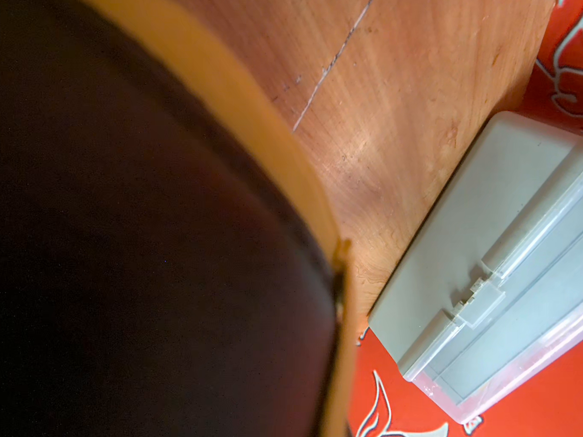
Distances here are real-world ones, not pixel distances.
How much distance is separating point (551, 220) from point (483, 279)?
3.72 inches

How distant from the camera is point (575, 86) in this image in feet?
1.181

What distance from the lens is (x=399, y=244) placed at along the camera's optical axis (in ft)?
1.312

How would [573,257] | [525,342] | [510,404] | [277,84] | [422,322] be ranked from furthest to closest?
[510,404], [422,322], [525,342], [573,257], [277,84]

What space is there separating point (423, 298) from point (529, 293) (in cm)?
12.6

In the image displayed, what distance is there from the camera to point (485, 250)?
34.3 cm

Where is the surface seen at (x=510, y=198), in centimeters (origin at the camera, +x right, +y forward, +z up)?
(25.2, 31.8, 2.2)

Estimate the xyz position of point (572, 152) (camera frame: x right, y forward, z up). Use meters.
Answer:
(0.280, 0.274, 0.062)

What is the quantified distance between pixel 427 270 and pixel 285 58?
371mm

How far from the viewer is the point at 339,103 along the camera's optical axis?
15.8 centimetres

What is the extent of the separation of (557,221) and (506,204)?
4.8 centimetres

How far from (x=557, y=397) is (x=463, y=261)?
15.00 inches

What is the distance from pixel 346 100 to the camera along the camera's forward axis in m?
0.160

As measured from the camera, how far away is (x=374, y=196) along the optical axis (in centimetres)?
25.6

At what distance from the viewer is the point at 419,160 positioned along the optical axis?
0.275 m

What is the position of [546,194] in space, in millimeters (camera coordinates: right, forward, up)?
(271, 291, 24)

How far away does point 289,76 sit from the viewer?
12.7cm

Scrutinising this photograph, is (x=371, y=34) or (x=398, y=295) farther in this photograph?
(x=398, y=295)

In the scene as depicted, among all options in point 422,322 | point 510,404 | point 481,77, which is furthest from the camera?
point 510,404

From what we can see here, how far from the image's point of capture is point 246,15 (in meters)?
0.102

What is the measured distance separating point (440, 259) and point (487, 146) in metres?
0.146

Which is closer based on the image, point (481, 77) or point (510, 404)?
point (481, 77)

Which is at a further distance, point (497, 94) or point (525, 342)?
point (525, 342)
